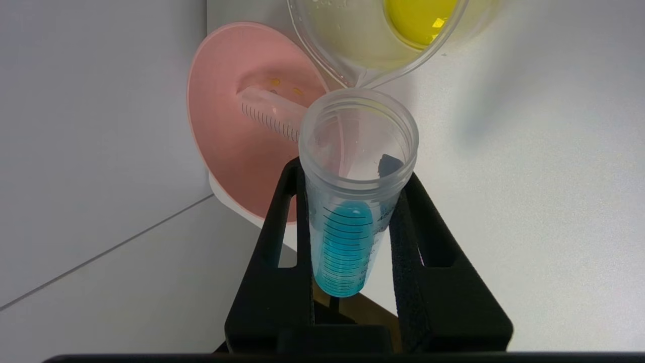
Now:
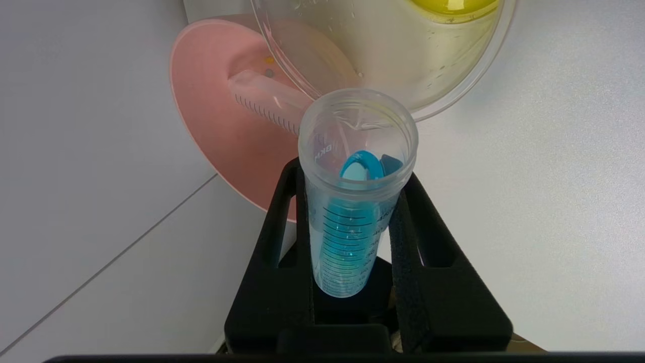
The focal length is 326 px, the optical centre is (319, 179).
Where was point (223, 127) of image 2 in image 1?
[226, 138]
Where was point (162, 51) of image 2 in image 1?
[179, 72]
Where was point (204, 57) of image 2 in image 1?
[221, 68]
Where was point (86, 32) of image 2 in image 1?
[120, 39]
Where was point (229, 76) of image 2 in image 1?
[237, 91]
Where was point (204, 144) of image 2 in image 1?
[206, 150]
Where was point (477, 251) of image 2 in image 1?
hidden
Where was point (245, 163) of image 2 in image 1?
[242, 172]
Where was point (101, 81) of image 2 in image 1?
[121, 85]
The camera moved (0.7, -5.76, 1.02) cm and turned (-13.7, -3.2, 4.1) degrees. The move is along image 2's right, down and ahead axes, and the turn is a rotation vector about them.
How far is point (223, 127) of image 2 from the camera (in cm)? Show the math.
Same point in image 1: (226, 138)
Lens distortion: small
Corrected for the turn = (226, 138) rotated by (13.7, 3.2, -4.1) degrees = (235, 63)
Parallax in y = 63 − 127 = -64 px
Pixels from centre = 63 − 179 = -116 px
Depth = (focal length × move down − pixels from centre × move ahead) / parallax = (326 × (-5.76) − (-116) × 1.02) / (-64) = (-1877.76 − (-118.32)) / (-64) = -1759.44 / (-64) = 27.5 cm
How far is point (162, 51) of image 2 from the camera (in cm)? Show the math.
Same point in image 1: (179, 72)
Lens distortion: small
Corrected for the turn = (179, 72) rotated by (13.7, 3.2, -4.1) degrees = (175, -8)
Parallax in y = -8 − 51 = -59 px
Pixels from centre = -8 − 179 = -187 px
Depth = (focal length × move down − pixels from centre × move ahead) / parallax = (326 × (-5.76) − (-187) × 1.02) / (-59) = (-1877.76 − (-190.74)) / (-59) = -1687.02 / (-59) = 28.6 cm
